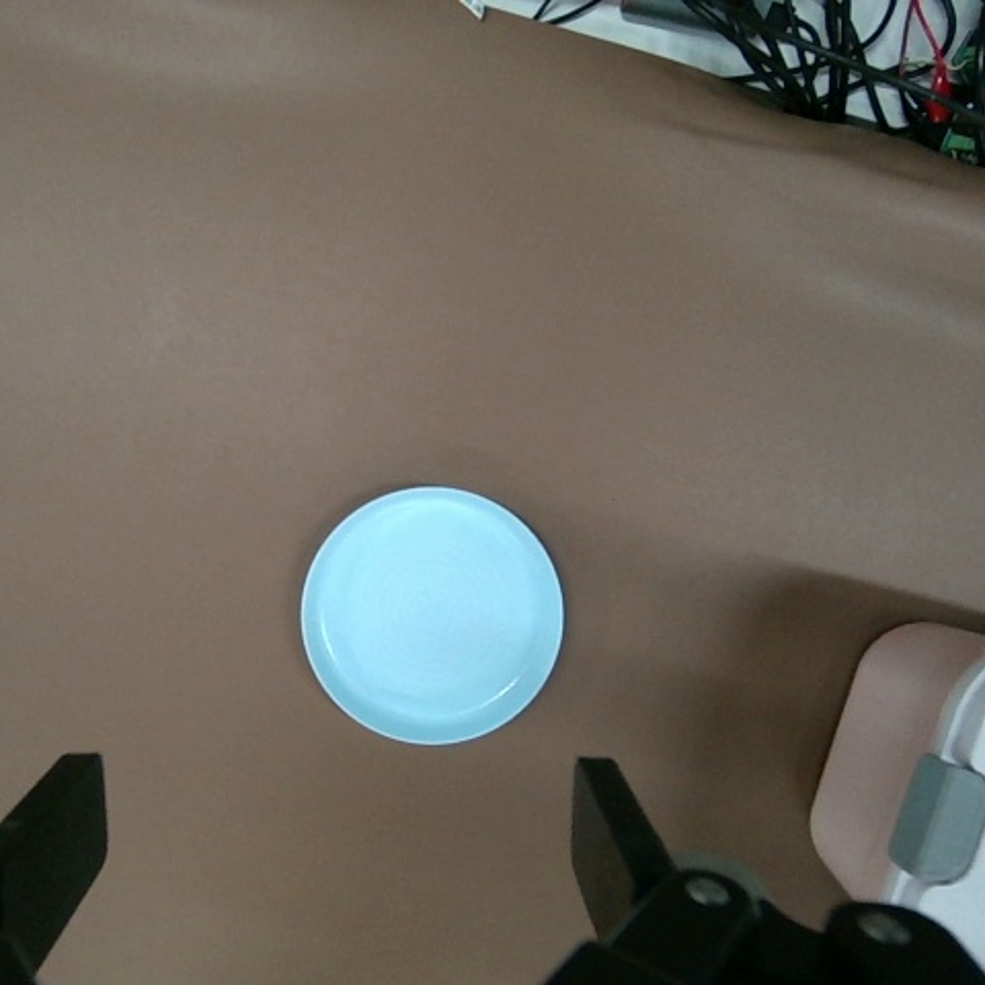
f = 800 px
**Side offset from my fingertips to the blue plate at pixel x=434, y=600?**
0.043 meters right or so.

**How far is the grey latch in front of your fingers, counting only the gripper's forward direction?**
0.249 meters from the fingertips.

**Tool tip moves 0.8 meters along its heading. Still short of the blue plate afterwards?**
no

**How far do I shift left or right to line up with the grey latch?**
0.310 meters right, more or less.

